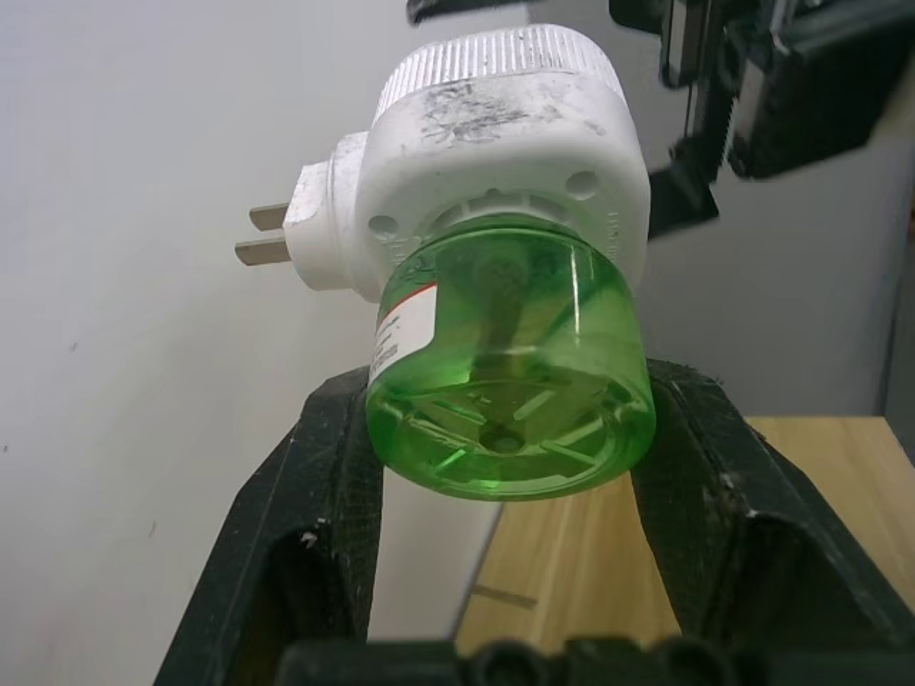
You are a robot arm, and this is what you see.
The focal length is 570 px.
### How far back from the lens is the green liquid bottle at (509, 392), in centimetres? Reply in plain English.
7.2 cm, roughly.

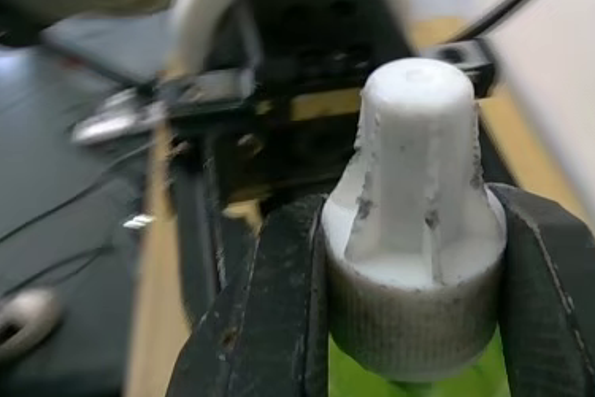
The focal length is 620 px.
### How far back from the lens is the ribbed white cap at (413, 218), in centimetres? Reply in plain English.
8.0 cm, roughly.

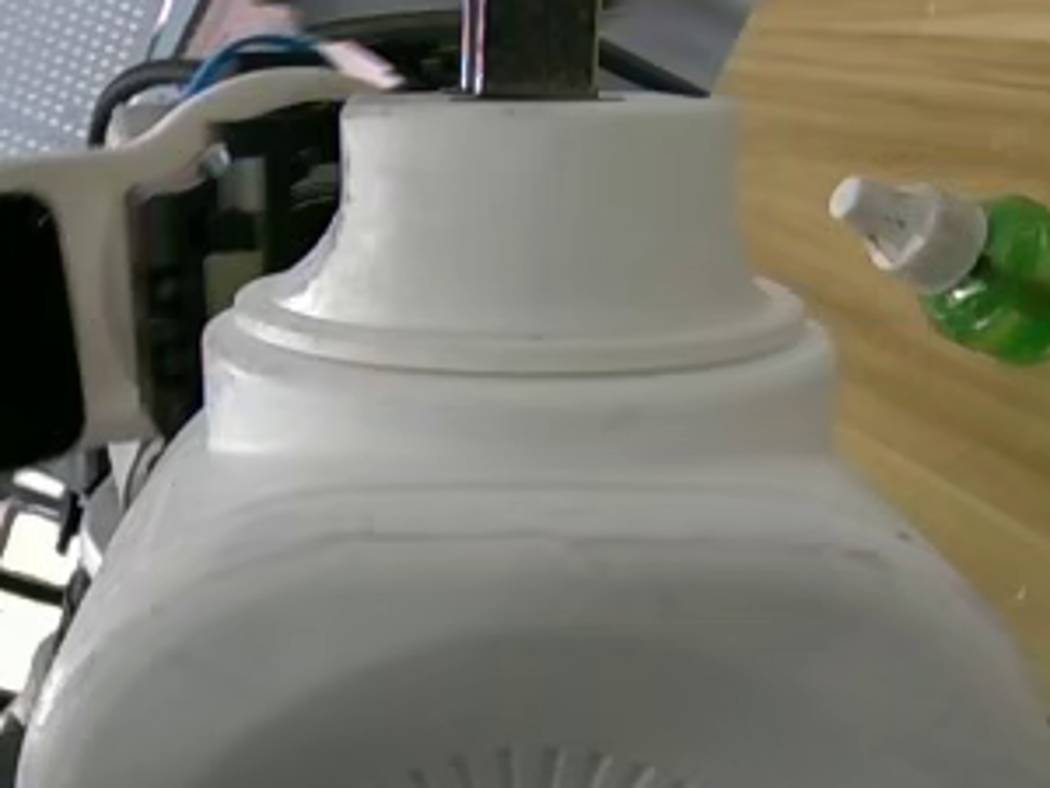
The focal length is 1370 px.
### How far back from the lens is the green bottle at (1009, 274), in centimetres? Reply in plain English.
40.0 cm, roughly.

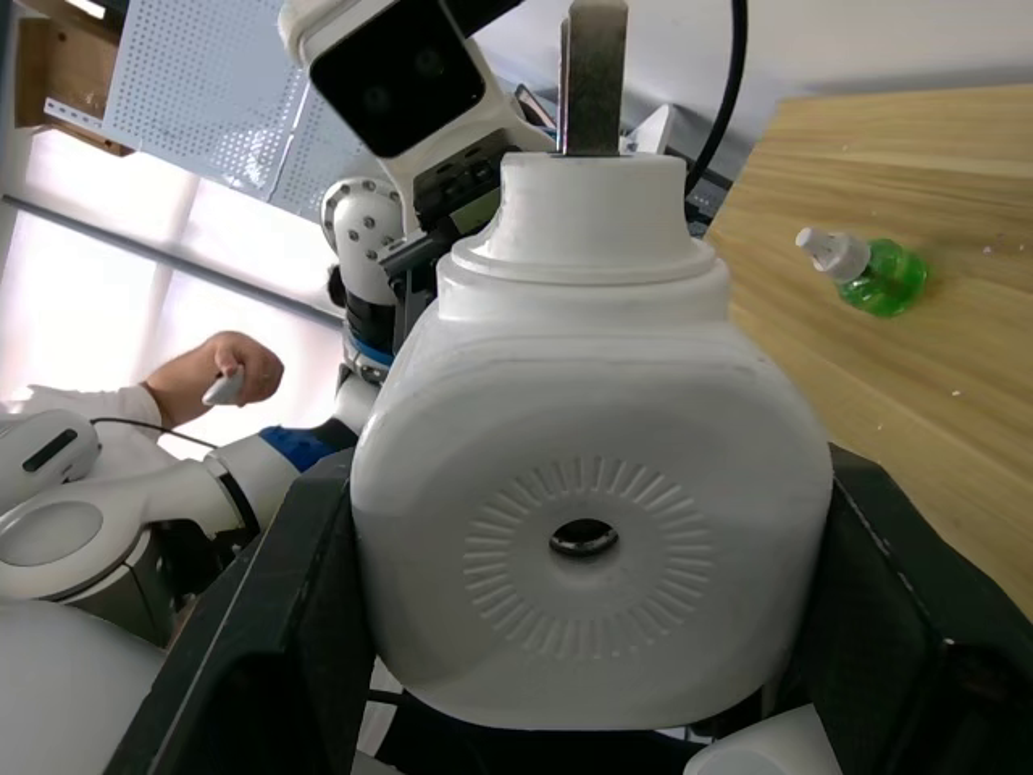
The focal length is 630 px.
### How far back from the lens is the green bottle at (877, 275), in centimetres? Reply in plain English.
39.1 cm, roughly.

